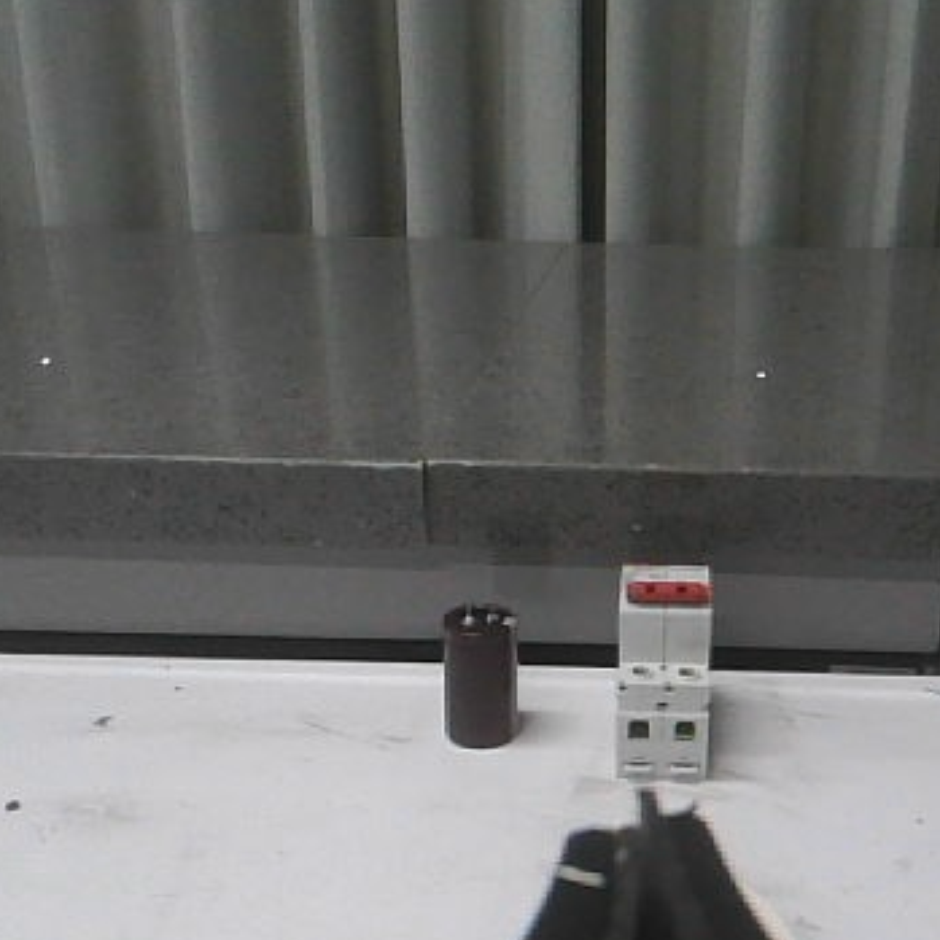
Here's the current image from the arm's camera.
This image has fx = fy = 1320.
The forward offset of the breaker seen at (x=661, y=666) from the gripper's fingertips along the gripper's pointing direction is 360 mm.
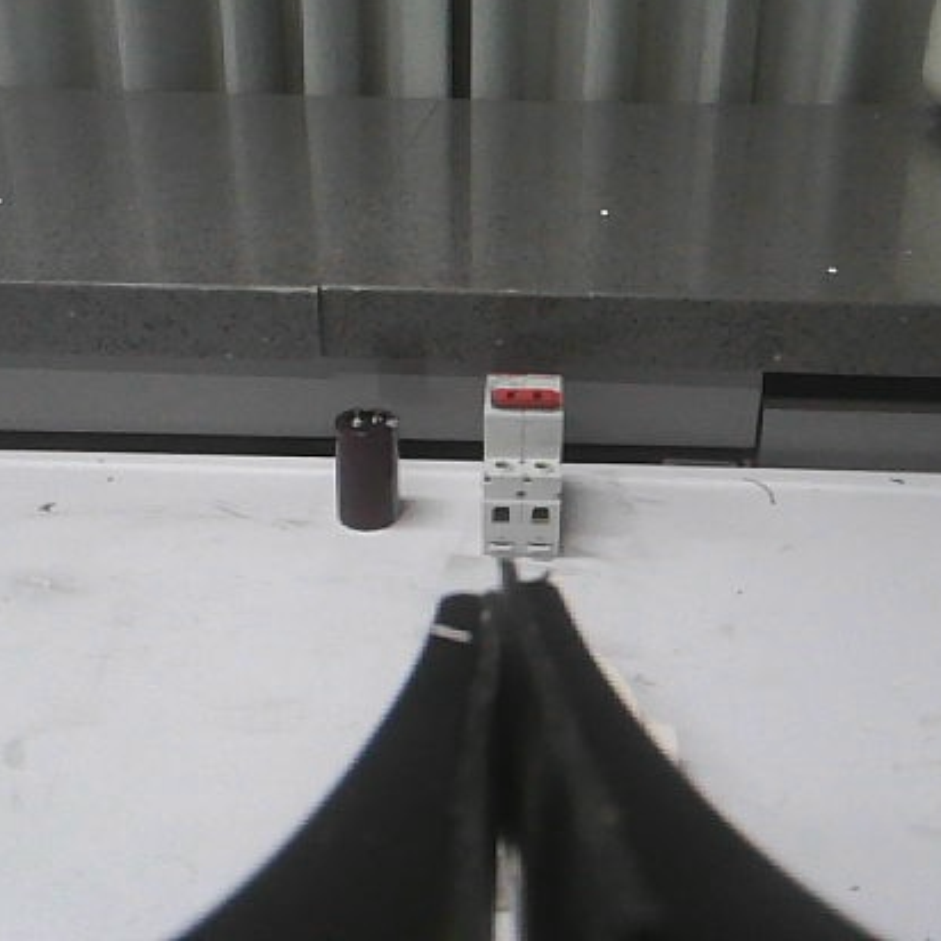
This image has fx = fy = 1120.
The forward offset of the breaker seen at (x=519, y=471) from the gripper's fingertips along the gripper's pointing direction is 350 mm.
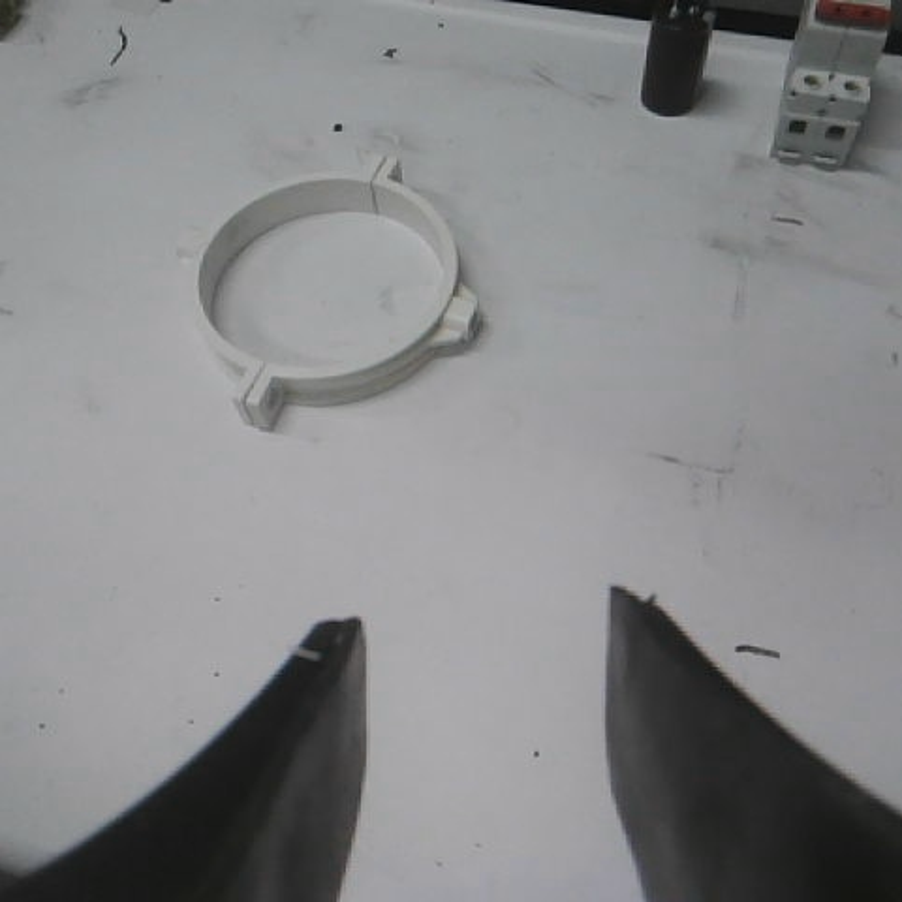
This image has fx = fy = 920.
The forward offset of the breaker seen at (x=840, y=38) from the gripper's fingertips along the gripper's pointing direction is 354 mm.
